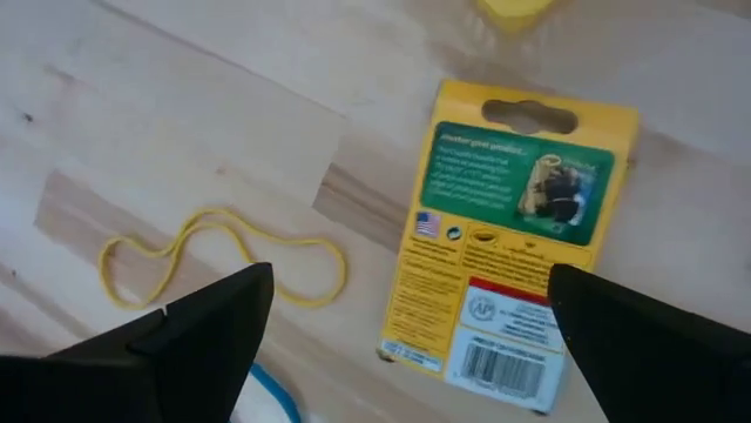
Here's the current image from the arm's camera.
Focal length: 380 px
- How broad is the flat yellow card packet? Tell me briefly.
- Just about 69 millimeters.
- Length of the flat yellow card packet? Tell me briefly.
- Roughly 115 millimeters at its longest.
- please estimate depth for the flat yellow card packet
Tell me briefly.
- I'd estimate 138 millimeters.
